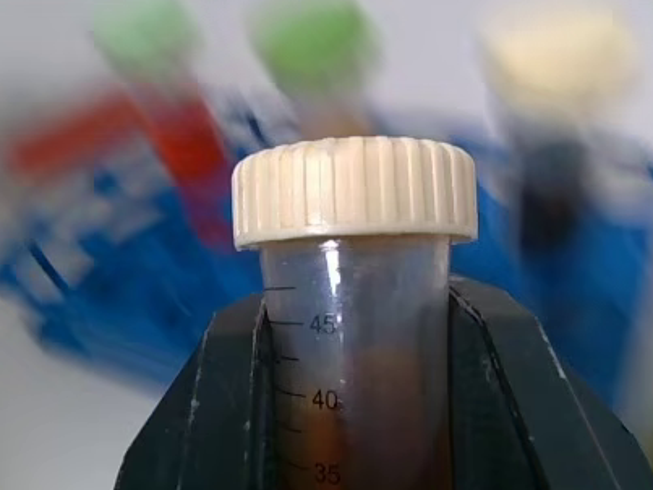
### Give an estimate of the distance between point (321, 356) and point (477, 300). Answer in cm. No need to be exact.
~2 cm

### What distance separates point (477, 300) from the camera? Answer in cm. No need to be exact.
~9 cm

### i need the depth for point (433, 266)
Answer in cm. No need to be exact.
~8 cm

